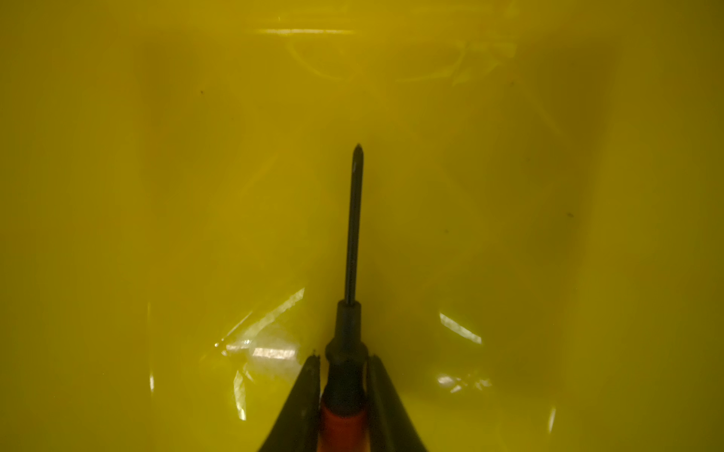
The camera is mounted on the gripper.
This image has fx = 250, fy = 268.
What is the distance between the camera and the thin shaft located at (354, 219)?
87 mm
From this vantage point, how far off is the bin floor located at (157, 156)?
89 mm
what is distance of point (129, 276) to the camera
91 mm
checking depth order, point (282, 353) or point (224, 44) nearer the camera?
point (224, 44)
In three-dimensional space, how far apart are the bin floor located at (157, 156) and the thin shaft located at (354, 219)?
71 mm
Give me the depth of point (100, 208).
81 mm
What depth does the camera see point (450, 377) at?
100 mm
What's the camera's distance to point (645, 351)?
79 mm
